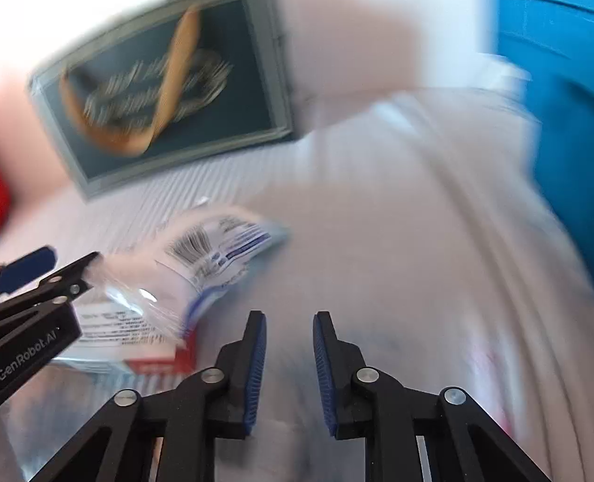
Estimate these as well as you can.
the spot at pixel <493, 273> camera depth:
142mm
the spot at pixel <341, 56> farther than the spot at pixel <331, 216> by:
149mm
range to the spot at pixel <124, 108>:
234mm
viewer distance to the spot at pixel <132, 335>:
134mm
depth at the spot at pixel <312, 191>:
223mm
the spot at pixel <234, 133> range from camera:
281mm
